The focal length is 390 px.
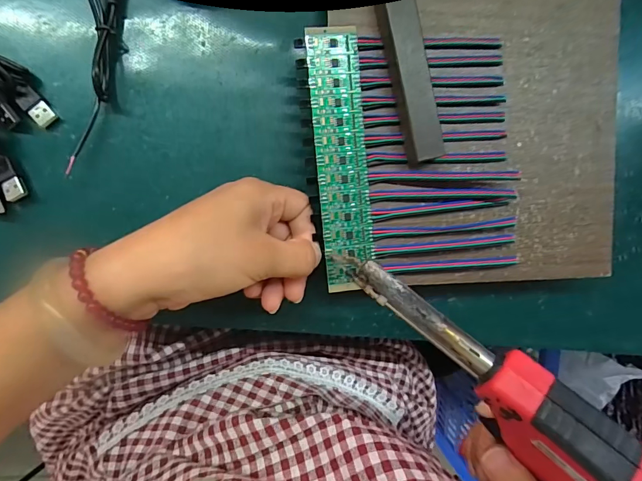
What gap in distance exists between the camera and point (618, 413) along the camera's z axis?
37.40 inches

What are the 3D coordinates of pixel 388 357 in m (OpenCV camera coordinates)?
(0.067, 0.118, 0.399)

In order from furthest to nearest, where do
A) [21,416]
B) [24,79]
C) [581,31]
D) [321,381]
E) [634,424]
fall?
1. [634,424]
2. [321,381]
3. [581,31]
4. [24,79]
5. [21,416]

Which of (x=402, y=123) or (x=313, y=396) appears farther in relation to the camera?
(x=313, y=396)

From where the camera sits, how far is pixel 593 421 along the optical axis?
7.25 inches

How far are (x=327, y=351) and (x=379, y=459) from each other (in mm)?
151

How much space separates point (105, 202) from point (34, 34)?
0.114 meters

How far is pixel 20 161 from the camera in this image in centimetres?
24.8

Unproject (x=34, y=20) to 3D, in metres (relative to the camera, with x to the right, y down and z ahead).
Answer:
(-0.182, -0.140, 0.246)

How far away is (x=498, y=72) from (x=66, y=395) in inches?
17.02

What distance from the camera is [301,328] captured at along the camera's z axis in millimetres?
287

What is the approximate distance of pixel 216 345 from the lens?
0.377 meters

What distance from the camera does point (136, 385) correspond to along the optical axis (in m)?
0.326

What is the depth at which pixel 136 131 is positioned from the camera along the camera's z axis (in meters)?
0.261

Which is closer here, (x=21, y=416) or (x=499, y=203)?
(x=21, y=416)

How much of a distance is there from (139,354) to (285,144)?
8.00 inches

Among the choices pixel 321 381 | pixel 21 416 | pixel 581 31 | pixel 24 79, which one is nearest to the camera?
pixel 21 416

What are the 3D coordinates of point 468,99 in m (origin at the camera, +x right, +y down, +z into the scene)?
(0.097, -0.093, 0.261)

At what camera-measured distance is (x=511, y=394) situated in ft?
0.626

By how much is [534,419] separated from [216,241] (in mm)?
174

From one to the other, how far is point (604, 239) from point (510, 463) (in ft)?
0.546

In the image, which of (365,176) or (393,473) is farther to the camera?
(365,176)

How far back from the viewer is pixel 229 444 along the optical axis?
25.6cm
